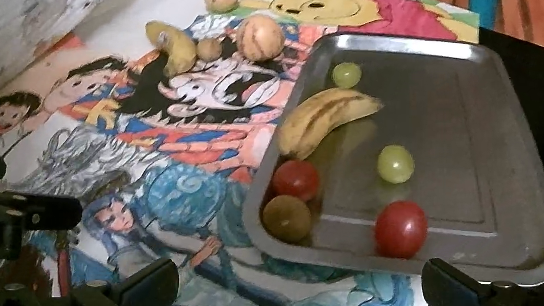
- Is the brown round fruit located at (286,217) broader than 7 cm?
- Nope.
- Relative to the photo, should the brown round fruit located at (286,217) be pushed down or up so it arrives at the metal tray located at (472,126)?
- Up.
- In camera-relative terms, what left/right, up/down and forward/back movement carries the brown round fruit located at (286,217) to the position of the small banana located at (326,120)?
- 2.7 cm right / 6.3 cm up / 5.3 cm forward.
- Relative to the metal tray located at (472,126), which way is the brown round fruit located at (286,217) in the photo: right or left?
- Left.
